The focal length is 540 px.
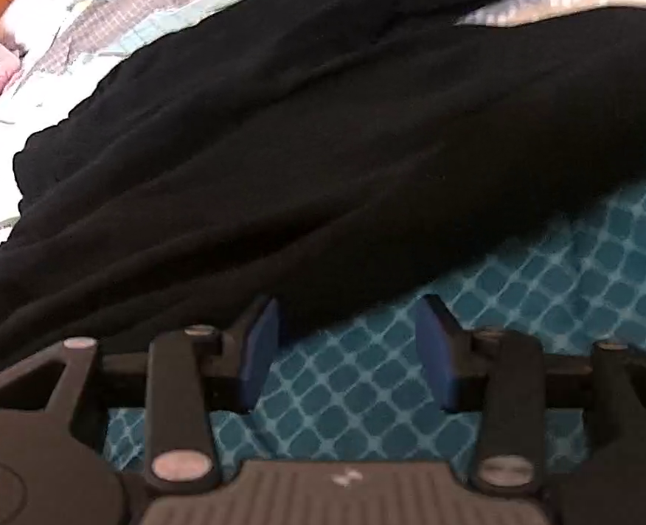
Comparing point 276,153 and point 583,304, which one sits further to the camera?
point 276,153

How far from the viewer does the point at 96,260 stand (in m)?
0.227

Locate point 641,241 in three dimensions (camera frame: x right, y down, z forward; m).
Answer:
(0.091, -0.003, 0.141)

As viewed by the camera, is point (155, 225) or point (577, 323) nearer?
point (577, 323)

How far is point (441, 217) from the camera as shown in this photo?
173mm

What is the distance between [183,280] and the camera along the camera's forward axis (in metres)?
0.200

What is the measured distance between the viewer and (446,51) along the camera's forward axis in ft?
0.762

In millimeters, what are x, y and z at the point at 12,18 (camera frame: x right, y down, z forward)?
(-712, -520, 1014)

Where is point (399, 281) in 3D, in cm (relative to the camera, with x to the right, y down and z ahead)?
(2.4, 0.6, 17.4)

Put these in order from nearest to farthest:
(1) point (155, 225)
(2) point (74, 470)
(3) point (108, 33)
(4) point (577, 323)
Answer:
1. (2) point (74, 470)
2. (4) point (577, 323)
3. (1) point (155, 225)
4. (3) point (108, 33)

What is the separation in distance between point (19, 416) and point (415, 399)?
0.360 ft

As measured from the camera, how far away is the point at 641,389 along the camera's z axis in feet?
0.257

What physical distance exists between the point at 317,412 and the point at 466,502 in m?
0.112

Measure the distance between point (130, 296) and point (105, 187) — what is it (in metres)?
0.082

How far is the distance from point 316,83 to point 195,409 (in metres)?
0.205

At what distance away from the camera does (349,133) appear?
0.212 meters

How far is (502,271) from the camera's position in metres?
0.162

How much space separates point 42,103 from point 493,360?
2.284 ft

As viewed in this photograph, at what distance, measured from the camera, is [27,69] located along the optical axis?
2.834ft

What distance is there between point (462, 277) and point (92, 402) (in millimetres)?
120

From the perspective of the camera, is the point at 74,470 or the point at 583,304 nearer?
the point at 74,470

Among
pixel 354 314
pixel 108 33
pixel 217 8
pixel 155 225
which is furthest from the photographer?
pixel 108 33

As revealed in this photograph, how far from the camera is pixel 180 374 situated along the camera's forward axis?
83 millimetres
